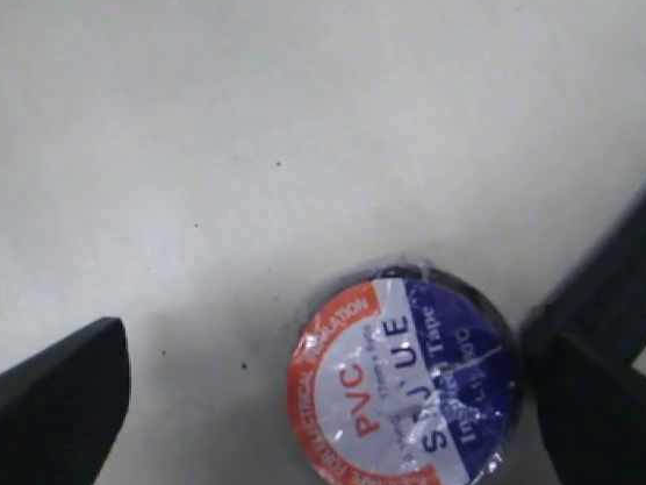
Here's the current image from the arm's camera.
What's the camera's distance to point column 170, row 192 in centimeters? A rough figure will do.
about 15 cm

How far away from the viewer does point column 357, row 25 sit in centimeters? A rough figure will do.
about 15 cm

Estimate depth: point column 150, row 484. [centimeters] A rough figure will do.
about 14 cm

What's the distance from my viewpoint to point column 548, row 81 in centimeters? A rough figure will do.
about 15 cm

